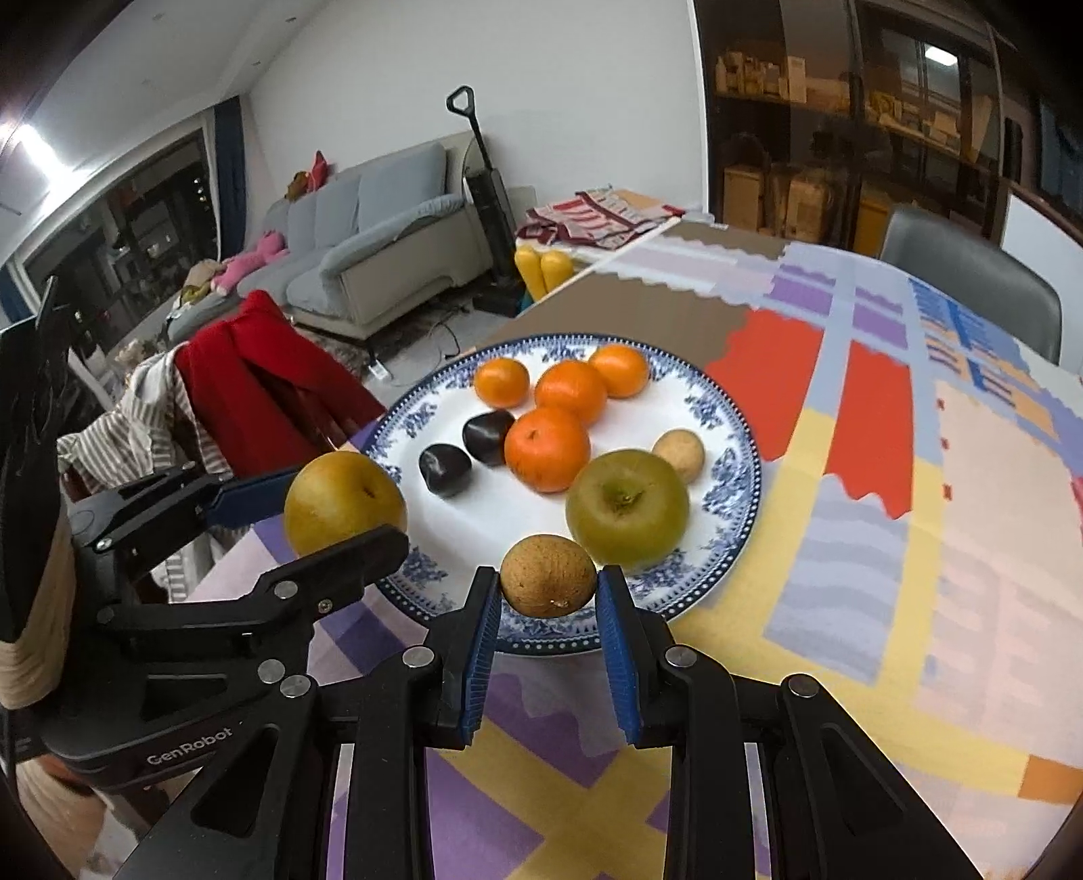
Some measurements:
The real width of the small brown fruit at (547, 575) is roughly 1.1 in.
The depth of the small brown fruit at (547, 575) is 4.3 in.
